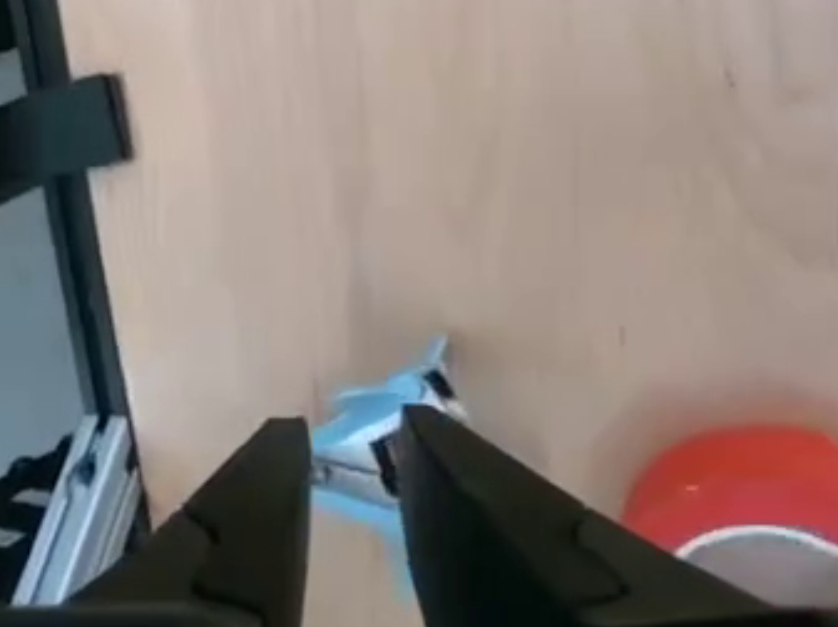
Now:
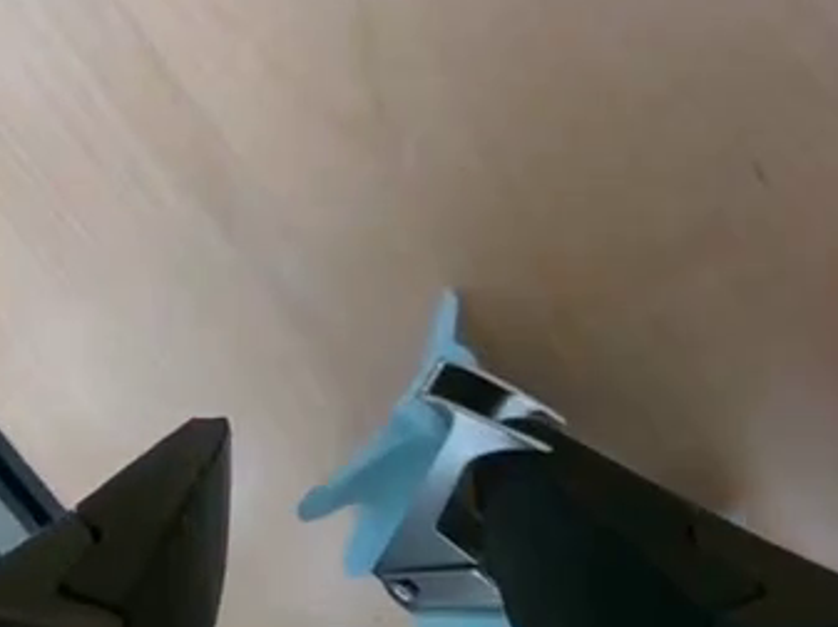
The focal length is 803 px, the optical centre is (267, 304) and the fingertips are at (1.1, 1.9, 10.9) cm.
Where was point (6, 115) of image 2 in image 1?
[250, 81]
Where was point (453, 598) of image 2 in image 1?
[351, 488]
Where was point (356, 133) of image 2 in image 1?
[452, 216]
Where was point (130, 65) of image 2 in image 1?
[346, 107]
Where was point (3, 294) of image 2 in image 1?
[172, 181]
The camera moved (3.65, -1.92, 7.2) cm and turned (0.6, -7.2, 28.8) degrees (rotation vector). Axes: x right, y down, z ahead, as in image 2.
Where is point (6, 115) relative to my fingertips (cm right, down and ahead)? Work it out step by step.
Same point in image 1: (250, 81)
Lens distortion: small
Corrected for the turn = (250, 81) rotated by (-0.6, 7.2, -28.8) degrees = (244, 101)
Parallax in x = 244 - 6 = 238 px
Pixels from centre = 244 - 267 = -23 px
Depth = (focal length * move right - pixels from centre * move ahead) / parallax = (803 * 3.65 - (-23) * 7.2) / 238 = (2930.95 - (-165.6)) / 238 = 3096.55 / 238 = 13.0 cm
Right of the camera = (x - centre x) * depth / focal length = (6 - 267) * 13.0 / 803 = -4.2 cm
Down from the camera = (y - centre y) * depth / focal length = (115 - 304) * 13.0 / 803 = -3.1 cm
From the fingertips = (right, down, depth) - fingertips = (-4.2, -3.1, 13.0) - (1.1, 1.9, 10.9) = (-5.3, -5.0, 2.1) cm
Between the fingers? no
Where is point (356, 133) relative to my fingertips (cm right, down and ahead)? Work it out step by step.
Same point in image 1: (452, 216)
Lens distortion: small
Corrected for the turn = (452, 216) rotated by (-0.6, 7.2, -28.8) degrees = (491, 115)
Parallax in x = 491 - 356 = 135 px
Pixels from centre = 491 - 267 = 224 px
Depth = (focal length * move right - pixels from centre * move ahead) / parallax = (803 * 3.65 - 224 * 7.2) / 135 = (2930.95 - 1612.8) / 135 = 1318.15 / 135 = 9.8 cm
Right of the camera = (x - centre x) * depth / focal length = (356 - 267) * 9.8 / 803 = 1.1 cm
Down from the camera = (y - centre y) * depth / focal length = (133 - 304) * 9.8 / 803 = -2.1 cm
From the fingertips = (right, down, depth) - fingertips = (1.1, -2.1, 9.8) - (1.1, 1.9, 10.9) = (0.0, -4.0, -1.1) cm
Between the fingers? no
